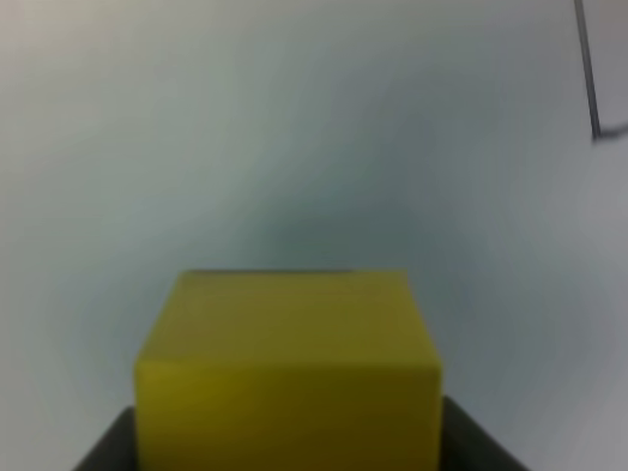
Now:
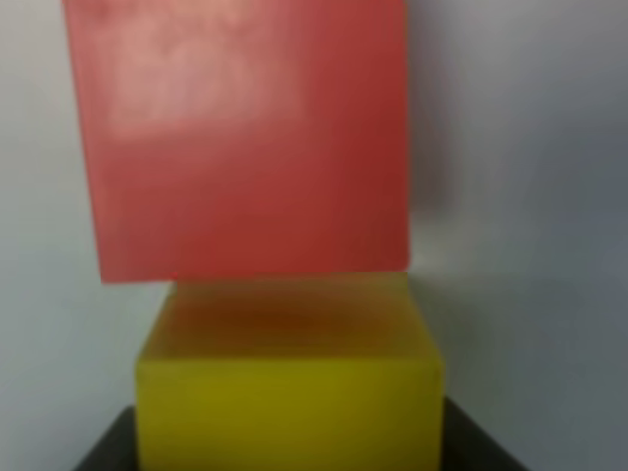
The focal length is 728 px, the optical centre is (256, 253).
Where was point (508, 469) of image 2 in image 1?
on the gripper
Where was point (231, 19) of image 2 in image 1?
out of view
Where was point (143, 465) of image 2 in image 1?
moved
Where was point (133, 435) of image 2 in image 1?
on the gripper
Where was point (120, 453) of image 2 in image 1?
on the gripper
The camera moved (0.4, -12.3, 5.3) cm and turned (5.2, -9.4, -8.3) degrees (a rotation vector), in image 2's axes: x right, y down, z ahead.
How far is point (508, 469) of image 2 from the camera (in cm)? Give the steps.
Same point in image 1: it moves with the camera, so can't triangulate
Depth ≈ 9.6 cm
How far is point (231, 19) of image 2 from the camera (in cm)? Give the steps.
Same point in image 1: out of view, so can't triangulate
Depth ≈ 8.2 cm
